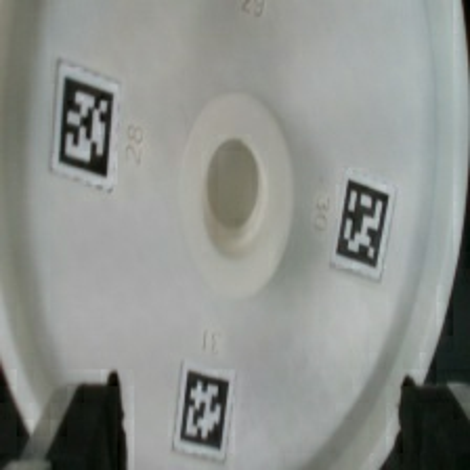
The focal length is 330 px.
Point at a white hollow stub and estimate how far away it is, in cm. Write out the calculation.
Location: (238, 173)
Edges: (181, 196), (292, 196)
Size in pixels = 292 − 181 = 111 px
Physical size ≈ 4.3 cm
Depth = focal length × physical size / size in pixels = 330 × 4.3 / 111 = 12.8 cm
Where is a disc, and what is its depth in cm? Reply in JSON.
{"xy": [248, 215], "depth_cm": 14.5}
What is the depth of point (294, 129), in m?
0.148
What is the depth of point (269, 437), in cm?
16.3
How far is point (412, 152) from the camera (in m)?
0.153
